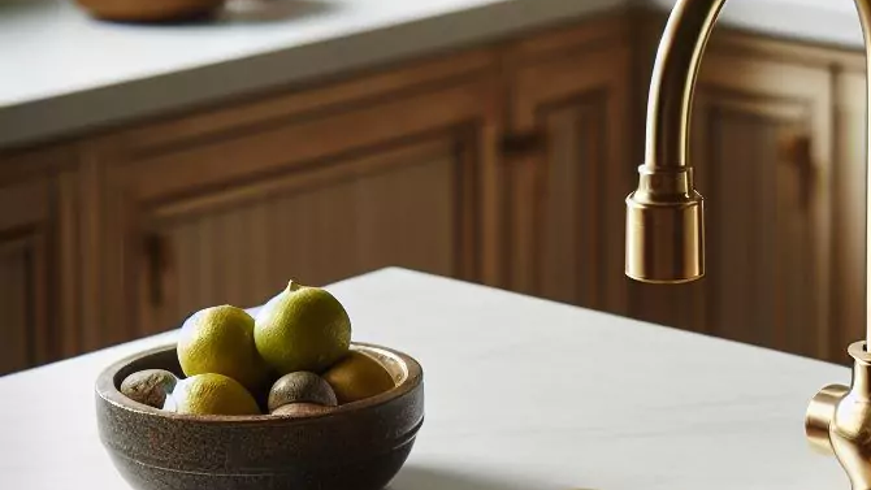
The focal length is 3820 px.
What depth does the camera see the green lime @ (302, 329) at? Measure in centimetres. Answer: 217.9 cm
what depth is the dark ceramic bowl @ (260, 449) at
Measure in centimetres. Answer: 212.5 cm
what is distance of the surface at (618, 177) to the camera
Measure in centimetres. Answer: 389.7 cm
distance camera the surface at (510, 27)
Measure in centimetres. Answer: 366.5 cm
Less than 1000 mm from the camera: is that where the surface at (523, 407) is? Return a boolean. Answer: false
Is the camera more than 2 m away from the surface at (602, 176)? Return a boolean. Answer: true
